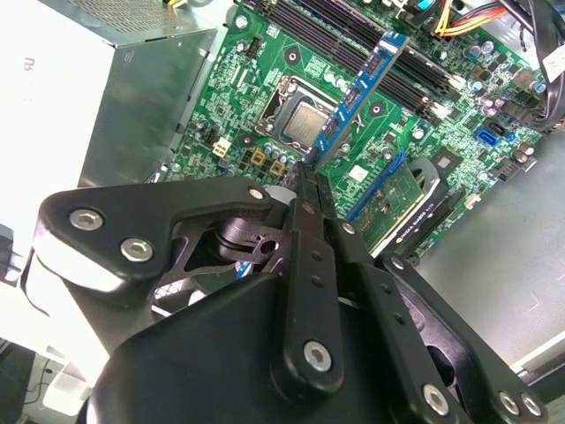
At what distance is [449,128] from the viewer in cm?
27.0

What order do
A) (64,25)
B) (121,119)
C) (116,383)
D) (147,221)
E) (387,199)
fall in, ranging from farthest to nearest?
(387,199) → (121,119) → (64,25) → (147,221) → (116,383)

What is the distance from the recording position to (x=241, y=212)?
0.110 metres

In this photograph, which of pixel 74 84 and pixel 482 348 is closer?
pixel 482 348

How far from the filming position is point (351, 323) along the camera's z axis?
0.293 feet

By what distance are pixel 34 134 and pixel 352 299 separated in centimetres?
15.0

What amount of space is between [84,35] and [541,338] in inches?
10.35

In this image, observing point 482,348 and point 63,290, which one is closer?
point 63,290

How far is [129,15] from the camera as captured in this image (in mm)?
172

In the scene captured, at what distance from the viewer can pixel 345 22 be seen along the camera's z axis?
238 mm

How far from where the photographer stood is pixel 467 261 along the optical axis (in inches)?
11.01

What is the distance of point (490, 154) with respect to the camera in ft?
0.904

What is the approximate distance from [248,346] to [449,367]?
0.065 m

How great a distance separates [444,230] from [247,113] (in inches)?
7.96

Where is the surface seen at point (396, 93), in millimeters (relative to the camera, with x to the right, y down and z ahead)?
(86, -86, 258)

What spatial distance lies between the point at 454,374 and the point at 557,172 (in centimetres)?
21.6

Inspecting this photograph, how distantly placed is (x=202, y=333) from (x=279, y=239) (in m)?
0.055

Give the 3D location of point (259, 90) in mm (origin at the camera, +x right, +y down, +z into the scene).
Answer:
(-17, -92, 272)

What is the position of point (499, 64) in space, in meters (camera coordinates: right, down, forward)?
(0.153, -0.102, 0.243)

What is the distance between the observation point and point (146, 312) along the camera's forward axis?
0.074 meters

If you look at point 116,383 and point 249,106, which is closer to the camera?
point 116,383

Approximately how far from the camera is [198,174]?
313mm

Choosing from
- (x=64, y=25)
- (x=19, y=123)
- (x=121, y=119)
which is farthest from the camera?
(x=121, y=119)
